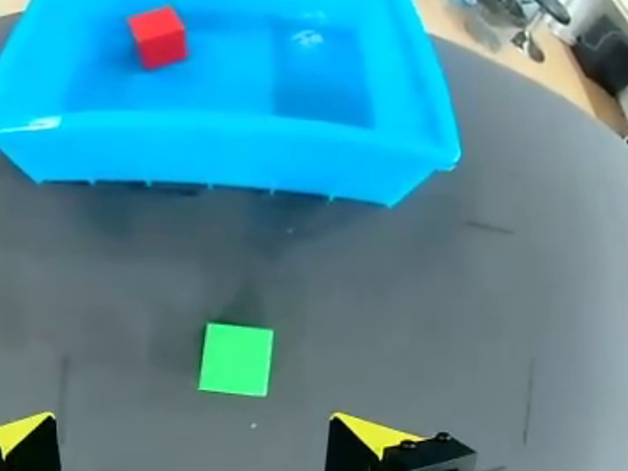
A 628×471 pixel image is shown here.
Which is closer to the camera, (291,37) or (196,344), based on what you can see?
(196,344)

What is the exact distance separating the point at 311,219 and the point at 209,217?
0.06 meters

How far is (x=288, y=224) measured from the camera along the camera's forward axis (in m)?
0.21

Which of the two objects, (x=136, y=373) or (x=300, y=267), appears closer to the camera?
(x=136, y=373)

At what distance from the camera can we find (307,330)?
0.628 ft

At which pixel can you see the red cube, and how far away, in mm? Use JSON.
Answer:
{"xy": [157, 37], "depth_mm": 195}

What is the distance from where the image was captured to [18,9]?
3.518 ft

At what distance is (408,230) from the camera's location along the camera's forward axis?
8.85 inches

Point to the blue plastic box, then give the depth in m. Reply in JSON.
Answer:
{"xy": [193, 152], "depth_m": 0.162}

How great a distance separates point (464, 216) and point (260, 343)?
0.536 ft

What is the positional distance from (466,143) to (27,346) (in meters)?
0.32

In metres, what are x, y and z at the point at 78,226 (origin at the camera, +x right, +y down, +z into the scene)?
(-0.131, -0.009, 0.181)

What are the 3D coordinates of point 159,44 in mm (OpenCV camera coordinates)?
(-86, -124, 200)

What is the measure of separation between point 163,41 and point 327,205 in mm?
143

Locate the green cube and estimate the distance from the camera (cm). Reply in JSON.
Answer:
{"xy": [239, 358], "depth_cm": 15.1}

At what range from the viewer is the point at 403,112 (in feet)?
0.67

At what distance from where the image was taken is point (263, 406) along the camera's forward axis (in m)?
0.17

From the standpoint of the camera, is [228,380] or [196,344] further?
[196,344]

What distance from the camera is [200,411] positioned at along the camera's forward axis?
166 mm

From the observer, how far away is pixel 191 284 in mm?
186
